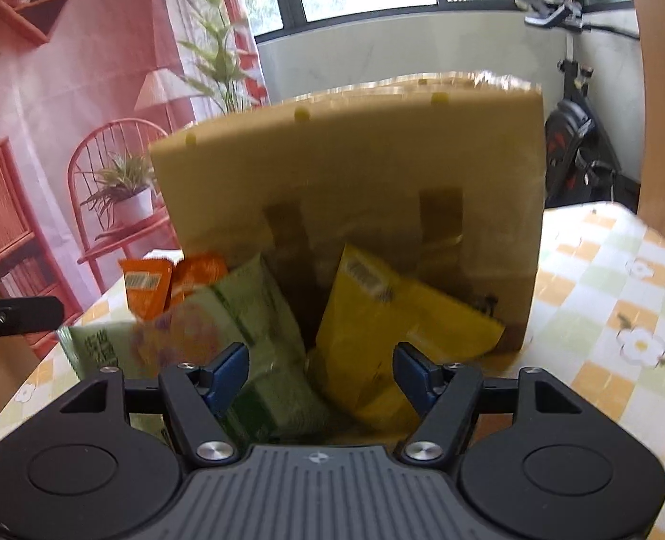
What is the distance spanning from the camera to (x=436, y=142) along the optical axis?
7.92 inches

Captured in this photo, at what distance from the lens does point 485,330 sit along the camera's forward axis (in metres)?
0.202

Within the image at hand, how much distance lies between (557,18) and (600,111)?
0.668 m

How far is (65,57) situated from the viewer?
677 millimetres

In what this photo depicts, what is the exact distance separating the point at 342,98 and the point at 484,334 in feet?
0.559

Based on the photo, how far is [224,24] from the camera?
111.1 centimetres

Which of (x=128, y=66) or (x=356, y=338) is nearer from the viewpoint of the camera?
(x=356, y=338)

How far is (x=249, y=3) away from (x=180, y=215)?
1.654 metres

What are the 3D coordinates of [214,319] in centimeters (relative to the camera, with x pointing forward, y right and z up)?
(21.9, -7.5, -3.2)

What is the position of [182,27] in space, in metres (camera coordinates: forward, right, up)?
(0.970, -0.529, 0.865)

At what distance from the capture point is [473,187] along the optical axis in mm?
211

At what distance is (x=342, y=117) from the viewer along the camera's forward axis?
205 mm

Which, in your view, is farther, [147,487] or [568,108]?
[568,108]

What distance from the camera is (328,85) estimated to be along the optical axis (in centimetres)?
145.5

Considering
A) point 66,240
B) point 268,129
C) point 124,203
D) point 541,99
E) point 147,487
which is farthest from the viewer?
point 124,203

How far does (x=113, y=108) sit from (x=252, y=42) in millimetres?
691

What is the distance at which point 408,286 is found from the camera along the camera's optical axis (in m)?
0.226

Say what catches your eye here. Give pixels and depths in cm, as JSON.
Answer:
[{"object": "yellow foil packet", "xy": [388, 327], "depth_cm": 22.6}]
